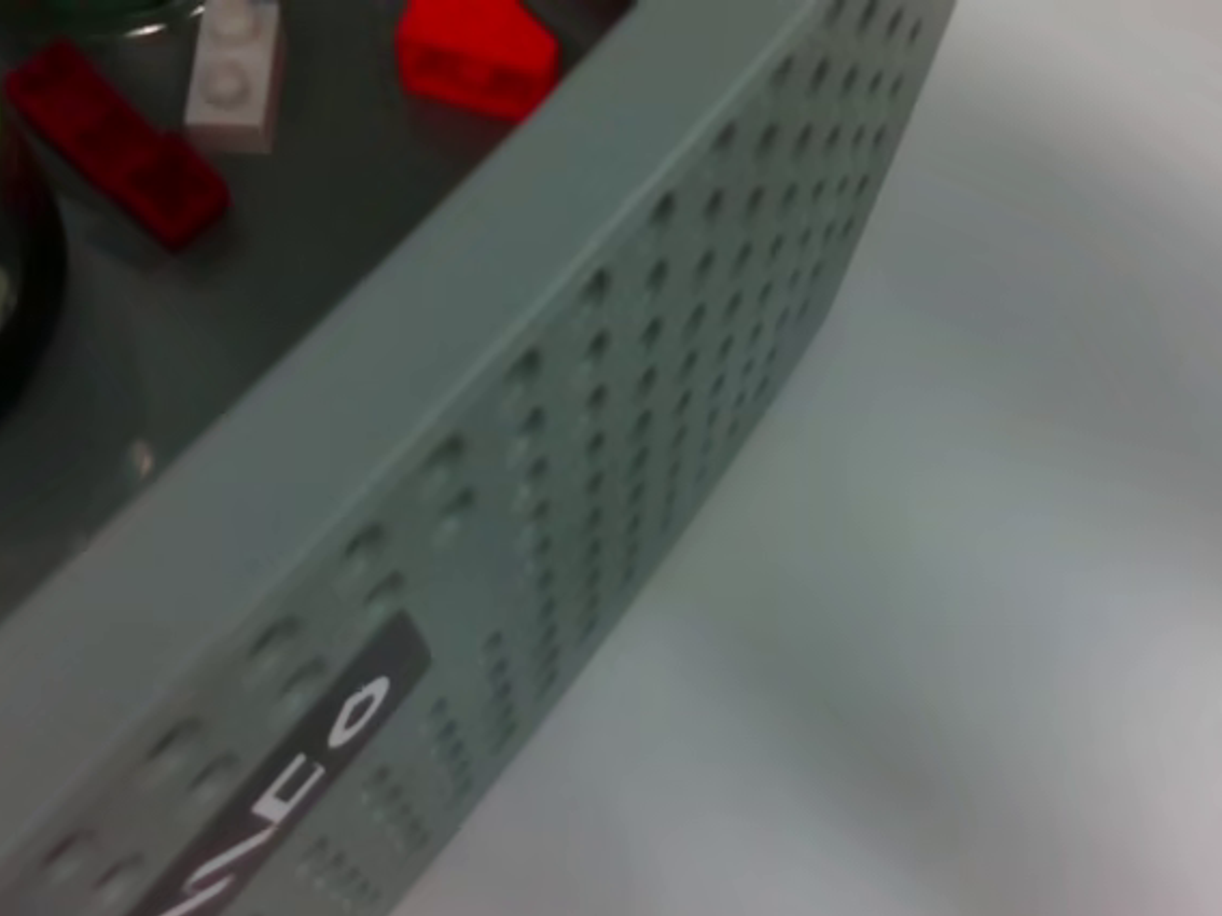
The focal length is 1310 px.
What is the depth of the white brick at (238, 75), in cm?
27.1
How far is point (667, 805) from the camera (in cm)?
22.7
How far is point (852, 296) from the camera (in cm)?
26.7
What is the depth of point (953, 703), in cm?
23.6
